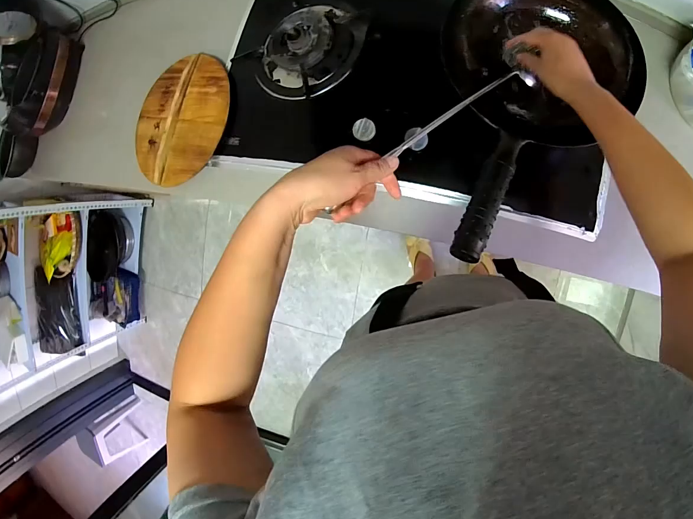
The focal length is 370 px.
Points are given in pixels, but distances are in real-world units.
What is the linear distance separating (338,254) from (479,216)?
1.110 meters

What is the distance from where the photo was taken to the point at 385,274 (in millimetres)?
1452

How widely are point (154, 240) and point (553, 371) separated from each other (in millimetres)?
1935

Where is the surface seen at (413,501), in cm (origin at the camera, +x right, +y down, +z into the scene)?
(2.8, 12.3, 15.3)

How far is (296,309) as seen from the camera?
5.037ft

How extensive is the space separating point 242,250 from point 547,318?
250 mm

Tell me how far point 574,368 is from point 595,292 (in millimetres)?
1311

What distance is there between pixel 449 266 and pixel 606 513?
134.3cm

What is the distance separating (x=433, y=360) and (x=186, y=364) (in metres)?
0.226

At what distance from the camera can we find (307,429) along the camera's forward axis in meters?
0.211

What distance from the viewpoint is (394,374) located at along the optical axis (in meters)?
0.223

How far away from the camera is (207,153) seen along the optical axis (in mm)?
700

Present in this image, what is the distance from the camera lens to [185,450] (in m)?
0.258

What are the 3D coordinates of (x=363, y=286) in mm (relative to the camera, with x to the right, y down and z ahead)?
(67, 108, 1480)

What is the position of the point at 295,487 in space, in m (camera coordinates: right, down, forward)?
(-0.036, 0.127, 0.177)

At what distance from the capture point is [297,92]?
63.0 centimetres

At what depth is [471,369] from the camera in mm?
208

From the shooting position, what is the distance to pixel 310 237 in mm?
1474
